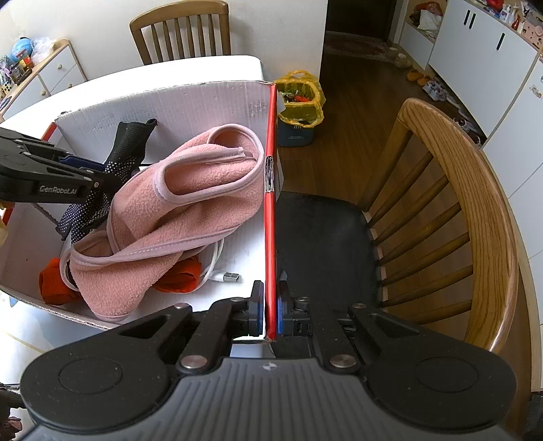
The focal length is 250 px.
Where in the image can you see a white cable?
(217, 277)

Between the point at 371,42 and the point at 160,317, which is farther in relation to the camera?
the point at 371,42

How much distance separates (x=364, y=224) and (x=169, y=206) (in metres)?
0.548

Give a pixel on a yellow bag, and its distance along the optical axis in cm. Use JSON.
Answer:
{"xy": [299, 98], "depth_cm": 112.7}

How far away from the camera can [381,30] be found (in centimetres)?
193.4

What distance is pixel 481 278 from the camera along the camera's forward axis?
256mm

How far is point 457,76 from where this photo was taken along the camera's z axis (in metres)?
1.290

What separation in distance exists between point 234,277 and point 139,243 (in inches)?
3.51

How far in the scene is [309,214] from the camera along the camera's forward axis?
631 mm

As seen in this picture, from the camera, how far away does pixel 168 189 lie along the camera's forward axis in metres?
0.171

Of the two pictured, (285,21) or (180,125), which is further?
(285,21)

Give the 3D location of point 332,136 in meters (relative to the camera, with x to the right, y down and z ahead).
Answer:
(0.335, -0.497, 1.287)

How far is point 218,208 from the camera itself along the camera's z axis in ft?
0.687

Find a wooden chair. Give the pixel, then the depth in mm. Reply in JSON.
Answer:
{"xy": [468, 210], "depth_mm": 306}

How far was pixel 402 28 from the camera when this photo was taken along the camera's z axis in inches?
69.23

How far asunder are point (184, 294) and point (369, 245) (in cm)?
49.1

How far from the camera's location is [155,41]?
0.826m

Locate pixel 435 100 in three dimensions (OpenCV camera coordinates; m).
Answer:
(1.355, -1.050, 1.571)

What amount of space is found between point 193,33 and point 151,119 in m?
0.983

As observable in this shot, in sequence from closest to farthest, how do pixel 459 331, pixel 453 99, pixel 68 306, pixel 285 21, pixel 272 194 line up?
pixel 272 194 → pixel 68 306 → pixel 459 331 → pixel 285 21 → pixel 453 99
